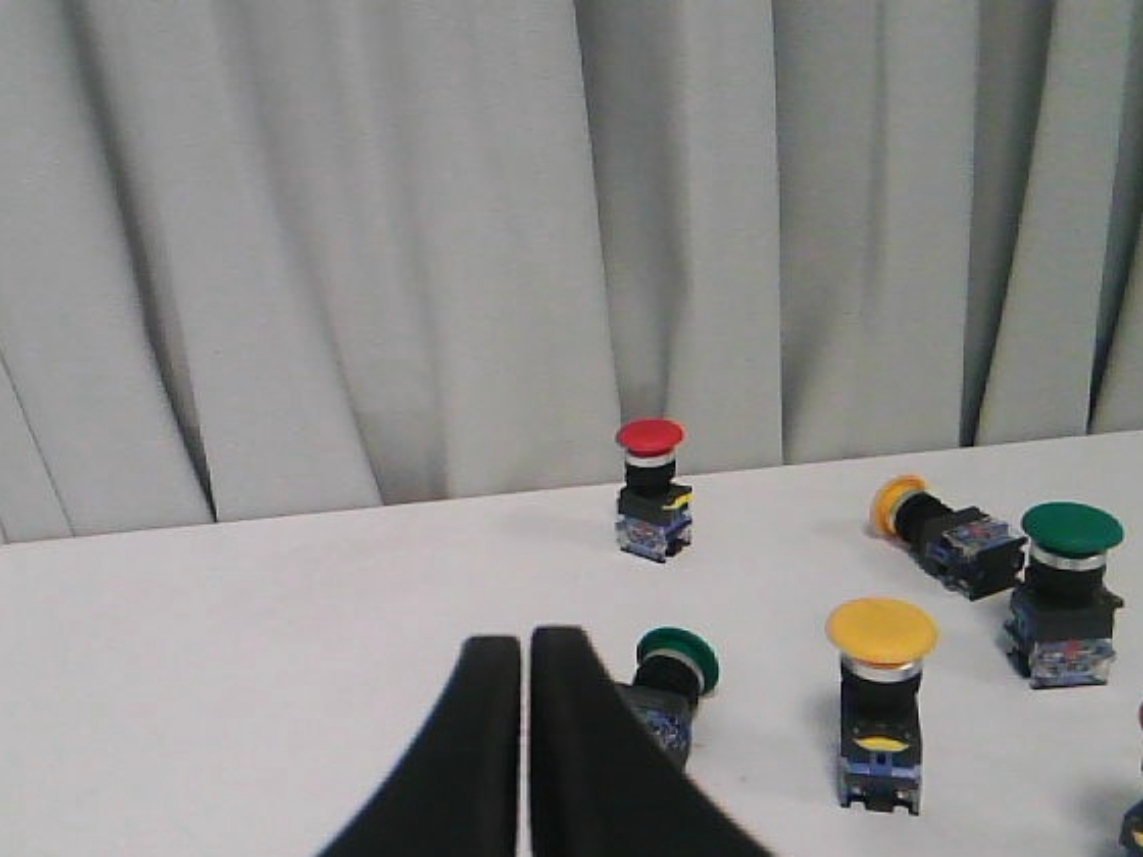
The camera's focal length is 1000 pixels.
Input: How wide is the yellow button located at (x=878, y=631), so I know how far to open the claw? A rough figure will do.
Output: Somewhere near 4cm.
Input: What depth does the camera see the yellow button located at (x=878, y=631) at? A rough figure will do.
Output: Estimated at 36cm.
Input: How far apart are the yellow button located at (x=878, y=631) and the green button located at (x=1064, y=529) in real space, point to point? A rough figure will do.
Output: Straight line: 11cm.
